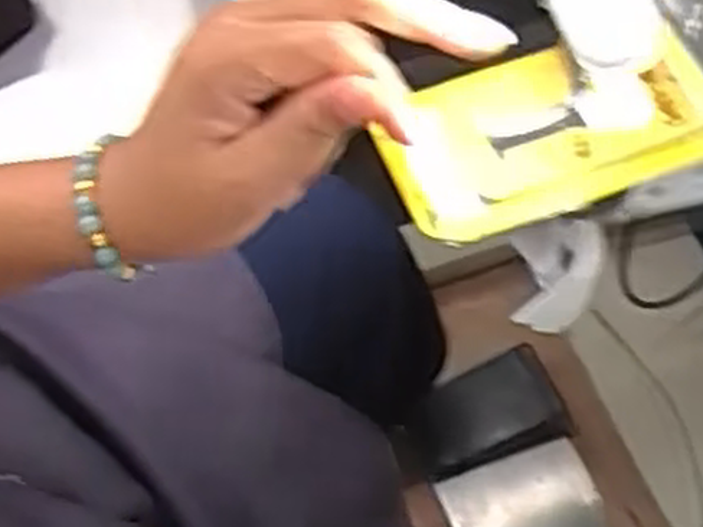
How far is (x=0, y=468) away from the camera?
20.34 inches

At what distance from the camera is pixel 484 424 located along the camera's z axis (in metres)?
1.132

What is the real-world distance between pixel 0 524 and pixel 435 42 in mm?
283

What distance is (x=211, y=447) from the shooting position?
0.592 meters

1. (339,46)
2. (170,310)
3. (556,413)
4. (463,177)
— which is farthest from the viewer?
(556,413)

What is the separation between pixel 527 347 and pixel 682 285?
0.206 meters

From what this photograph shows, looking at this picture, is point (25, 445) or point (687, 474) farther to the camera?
point (687, 474)

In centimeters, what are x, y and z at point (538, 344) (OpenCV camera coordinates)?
(19.9, 8.7, 120.6)

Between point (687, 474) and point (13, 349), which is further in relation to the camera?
point (687, 474)

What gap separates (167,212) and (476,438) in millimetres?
792

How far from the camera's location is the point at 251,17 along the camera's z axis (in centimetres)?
37.4

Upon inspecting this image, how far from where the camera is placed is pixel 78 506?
52.3 cm

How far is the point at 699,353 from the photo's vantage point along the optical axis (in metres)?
1.234

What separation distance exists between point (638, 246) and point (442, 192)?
3.050ft

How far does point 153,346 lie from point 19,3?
0.449 m

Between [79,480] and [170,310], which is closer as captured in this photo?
[79,480]

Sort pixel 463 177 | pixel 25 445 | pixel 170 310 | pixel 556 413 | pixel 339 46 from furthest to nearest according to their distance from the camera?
pixel 556 413
pixel 170 310
pixel 25 445
pixel 463 177
pixel 339 46

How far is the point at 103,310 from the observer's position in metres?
0.604

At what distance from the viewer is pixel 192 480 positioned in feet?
1.895

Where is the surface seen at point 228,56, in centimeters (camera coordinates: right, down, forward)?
(-3.9, -6.6, 36.5)

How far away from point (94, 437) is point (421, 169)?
0.789ft

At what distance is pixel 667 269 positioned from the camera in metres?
1.277

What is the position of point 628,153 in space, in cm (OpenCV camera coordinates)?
(10.8, -4.3, 44.6)
